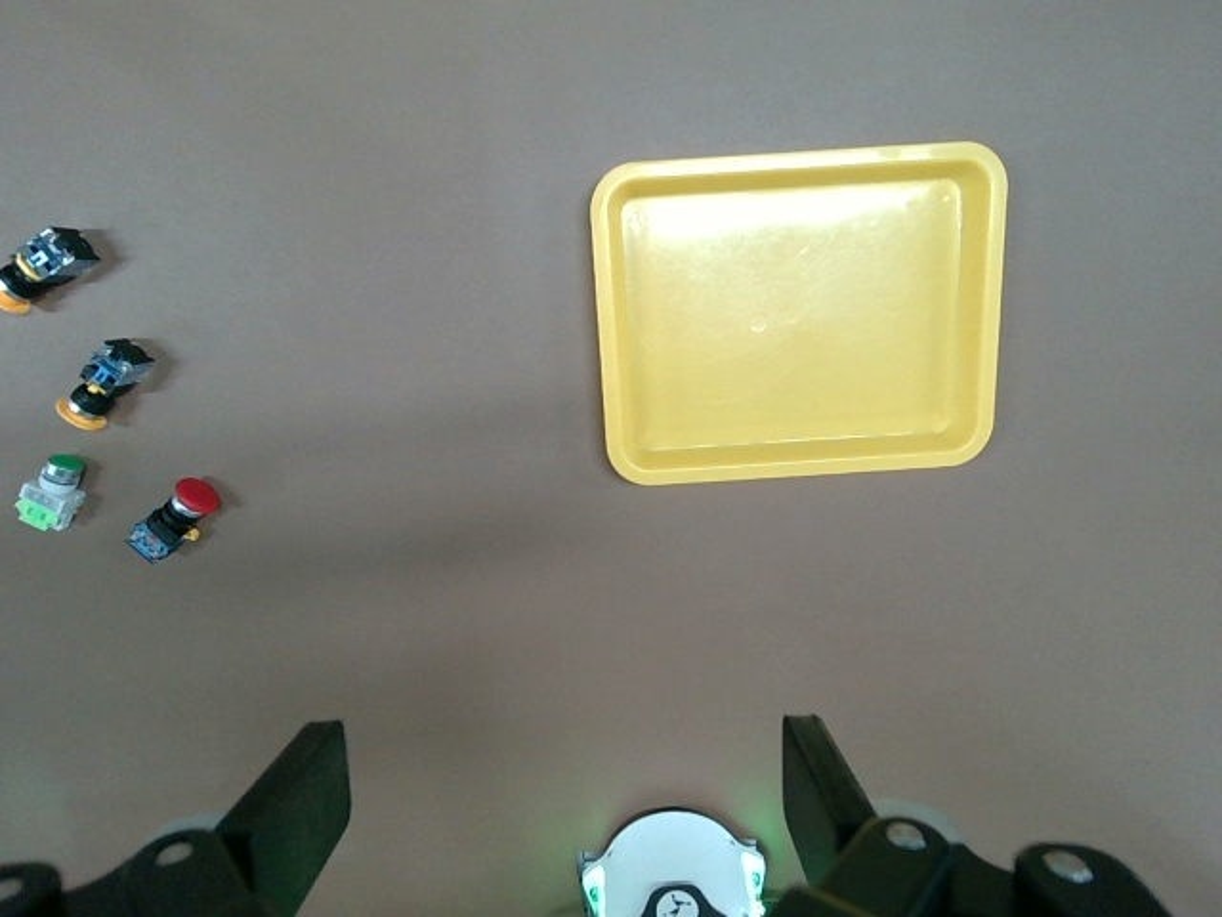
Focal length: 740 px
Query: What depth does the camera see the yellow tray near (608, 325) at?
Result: Estimated at 61.0 centimetres.
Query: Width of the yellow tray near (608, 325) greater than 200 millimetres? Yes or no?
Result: Yes
